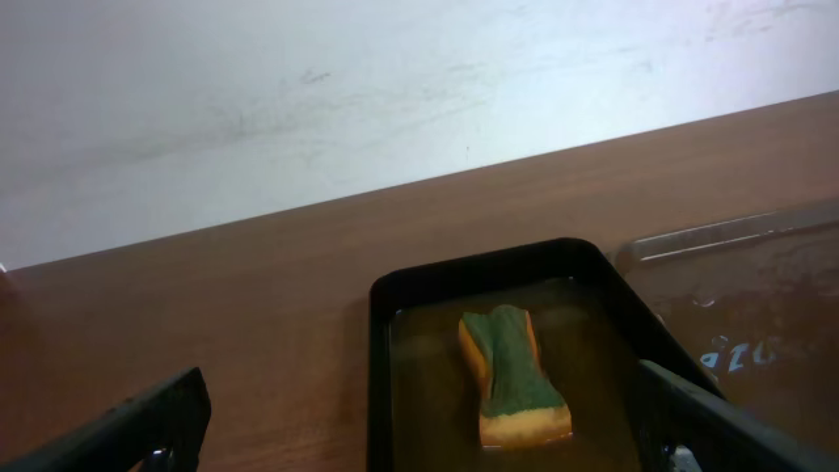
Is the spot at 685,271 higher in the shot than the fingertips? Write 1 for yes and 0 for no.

1

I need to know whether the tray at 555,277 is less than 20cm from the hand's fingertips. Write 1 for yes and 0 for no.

0

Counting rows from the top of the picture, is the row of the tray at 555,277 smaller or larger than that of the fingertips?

smaller

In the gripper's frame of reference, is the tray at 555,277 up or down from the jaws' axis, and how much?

down 12.4cm

